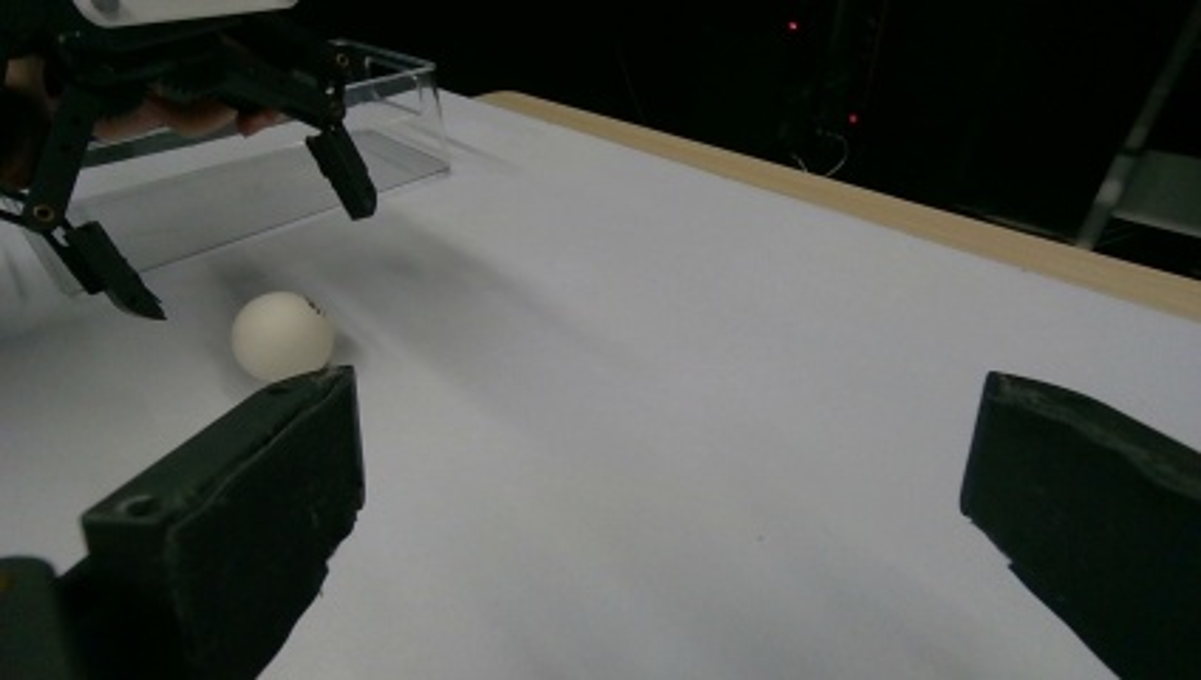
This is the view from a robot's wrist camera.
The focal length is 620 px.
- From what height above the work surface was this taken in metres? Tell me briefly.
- The camera is at 0.174 meters.
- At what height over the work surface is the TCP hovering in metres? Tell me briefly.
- I'd estimate 0.099 meters.
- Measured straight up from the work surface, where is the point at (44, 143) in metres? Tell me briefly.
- It's 0.111 meters up.
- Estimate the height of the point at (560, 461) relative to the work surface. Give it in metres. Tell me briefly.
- Its height is 0.000 meters.
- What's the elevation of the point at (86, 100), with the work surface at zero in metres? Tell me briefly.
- It's 0.121 meters up.
